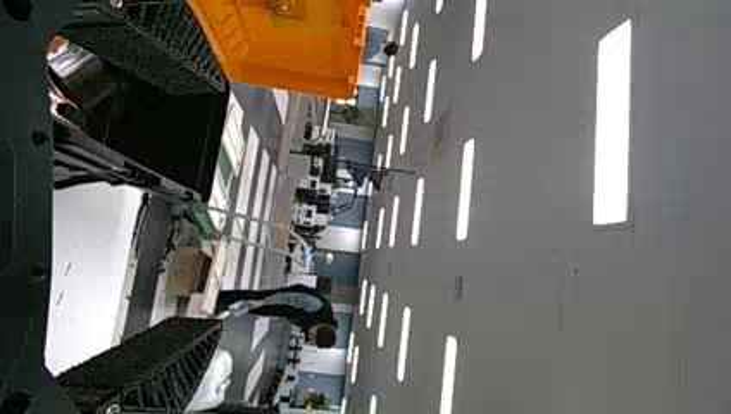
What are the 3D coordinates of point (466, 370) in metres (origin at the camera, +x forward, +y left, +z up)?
(3.951, -1.068, -1.750)

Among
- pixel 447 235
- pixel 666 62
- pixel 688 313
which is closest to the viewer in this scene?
pixel 688 313

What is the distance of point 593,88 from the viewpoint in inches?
102.60

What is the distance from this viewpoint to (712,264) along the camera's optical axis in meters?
1.61

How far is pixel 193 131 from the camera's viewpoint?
1.654 ft

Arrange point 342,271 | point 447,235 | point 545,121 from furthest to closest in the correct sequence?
point 342,271
point 447,235
point 545,121

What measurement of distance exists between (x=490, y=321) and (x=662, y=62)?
250.1cm

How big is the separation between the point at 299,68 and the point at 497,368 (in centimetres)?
349.5

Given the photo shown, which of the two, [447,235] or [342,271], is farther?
[342,271]

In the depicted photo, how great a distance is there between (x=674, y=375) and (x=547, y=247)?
4.112ft

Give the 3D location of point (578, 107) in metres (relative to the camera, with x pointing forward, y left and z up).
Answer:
(2.747, -1.574, 0.723)

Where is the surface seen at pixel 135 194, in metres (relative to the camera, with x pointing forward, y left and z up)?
(0.586, 0.364, 0.018)

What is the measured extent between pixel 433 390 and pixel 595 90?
159.35 inches

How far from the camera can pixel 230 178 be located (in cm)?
309.2

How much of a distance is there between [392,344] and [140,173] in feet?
25.79

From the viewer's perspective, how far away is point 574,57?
290.6cm

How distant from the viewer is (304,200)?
958.7 cm

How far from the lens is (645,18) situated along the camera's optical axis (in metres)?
2.20

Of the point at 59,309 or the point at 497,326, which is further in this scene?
the point at 497,326

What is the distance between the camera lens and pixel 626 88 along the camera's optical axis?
2.21 meters

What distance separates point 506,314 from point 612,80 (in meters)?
2.05

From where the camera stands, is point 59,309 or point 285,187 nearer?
point 59,309

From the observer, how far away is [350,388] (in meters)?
11.04
